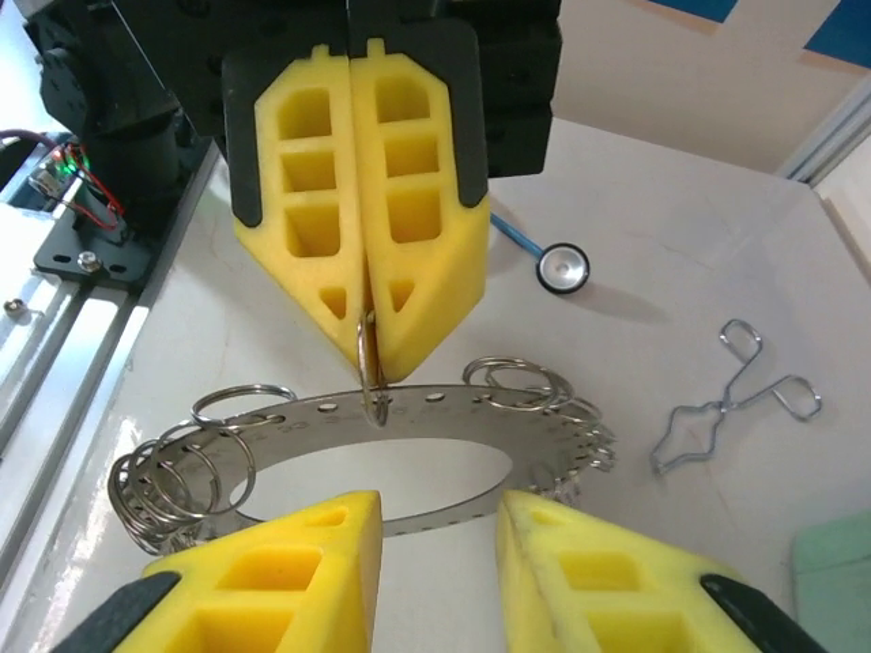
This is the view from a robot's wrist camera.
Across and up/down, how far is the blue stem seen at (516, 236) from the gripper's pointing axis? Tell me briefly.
It's 7.0 cm to the right and 7.2 cm down.

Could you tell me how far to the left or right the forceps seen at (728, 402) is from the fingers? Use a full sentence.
The arm's lateral step to align the jaws with the forceps seen at (728, 402) is 24.0 cm to the right.

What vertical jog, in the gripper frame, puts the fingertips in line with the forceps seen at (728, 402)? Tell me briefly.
You'd move 18.0 cm down.

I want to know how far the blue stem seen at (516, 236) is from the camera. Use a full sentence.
Looking through the camera, the blue stem seen at (516, 236) is about 48.4 cm away.

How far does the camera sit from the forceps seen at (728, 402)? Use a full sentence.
The forceps seen at (728, 402) appear at a camera distance of 43.8 cm.

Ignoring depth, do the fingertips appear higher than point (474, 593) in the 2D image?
Yes.

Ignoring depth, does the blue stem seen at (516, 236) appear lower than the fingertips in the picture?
No.

